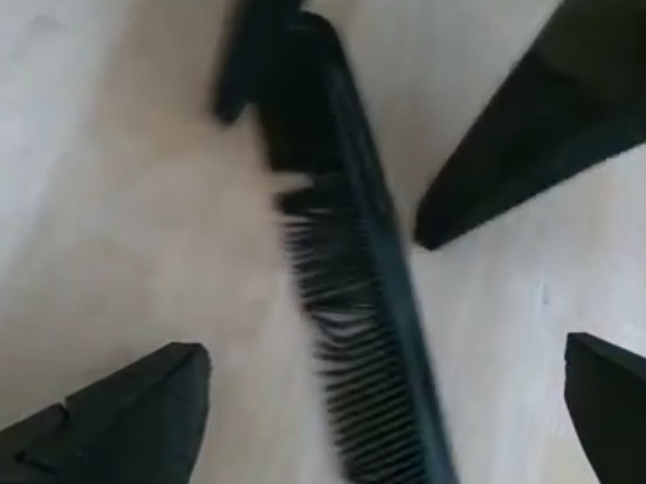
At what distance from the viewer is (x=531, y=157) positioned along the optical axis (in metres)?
0.131

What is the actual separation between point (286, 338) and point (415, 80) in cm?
8.0

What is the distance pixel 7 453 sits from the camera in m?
0.061

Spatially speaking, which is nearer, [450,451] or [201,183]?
[201,183]

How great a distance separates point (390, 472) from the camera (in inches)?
5.17

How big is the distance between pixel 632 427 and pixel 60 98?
4.49 inches

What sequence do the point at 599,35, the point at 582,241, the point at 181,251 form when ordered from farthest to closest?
1. the point at 582,241
2. the point at 599,35
3. the point at 181,251

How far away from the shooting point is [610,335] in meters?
0.181

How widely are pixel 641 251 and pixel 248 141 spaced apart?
150mm

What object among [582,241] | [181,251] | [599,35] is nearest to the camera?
[181,251]

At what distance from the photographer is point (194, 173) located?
119mm

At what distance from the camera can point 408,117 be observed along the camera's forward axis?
152mm

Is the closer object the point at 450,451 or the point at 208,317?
the point at 208,317

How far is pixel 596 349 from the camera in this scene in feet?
0.313

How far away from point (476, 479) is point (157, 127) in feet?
0.381

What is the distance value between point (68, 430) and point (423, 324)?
0.095 m

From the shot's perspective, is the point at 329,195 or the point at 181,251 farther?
the point at 329,195

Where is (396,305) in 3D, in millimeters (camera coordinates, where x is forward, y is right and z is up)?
(140, 18, -16)

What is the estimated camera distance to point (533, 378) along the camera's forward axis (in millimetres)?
160

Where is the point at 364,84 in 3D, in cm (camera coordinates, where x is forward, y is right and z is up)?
(14.6, 1.1, 4.1)

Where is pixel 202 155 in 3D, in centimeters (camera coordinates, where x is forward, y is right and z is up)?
(12.1, -2.5, 1.8)

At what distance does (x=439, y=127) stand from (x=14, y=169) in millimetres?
105

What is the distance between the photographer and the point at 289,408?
121mm
